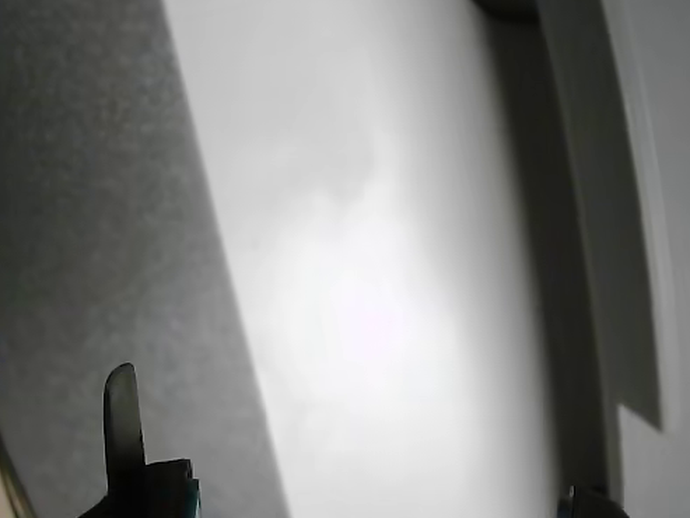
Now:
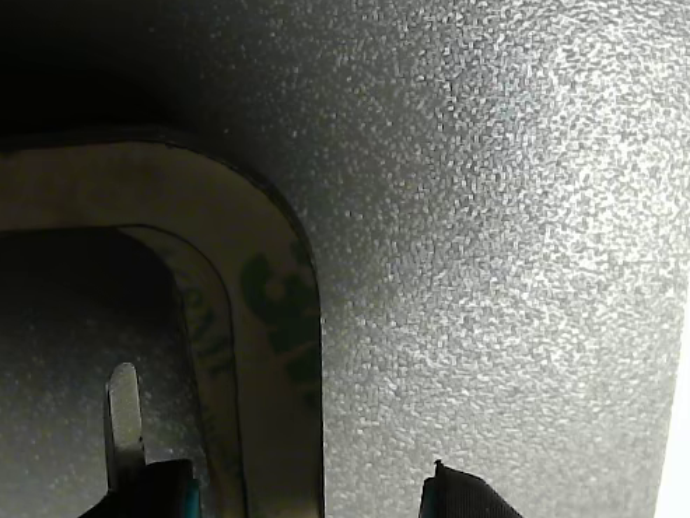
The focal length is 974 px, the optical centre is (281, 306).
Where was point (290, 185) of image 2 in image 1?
out of view
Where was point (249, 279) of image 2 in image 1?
out of view
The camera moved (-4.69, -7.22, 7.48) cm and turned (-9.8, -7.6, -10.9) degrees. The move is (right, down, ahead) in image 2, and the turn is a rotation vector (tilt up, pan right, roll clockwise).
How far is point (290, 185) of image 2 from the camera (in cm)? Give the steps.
Same point in image 1: out of view, so can't triangulate
Depth by eye: about 14.2 cm
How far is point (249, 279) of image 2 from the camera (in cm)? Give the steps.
Same point in image 1: out of view, so can't triangulate
Depth by eye: about 11.5 cm
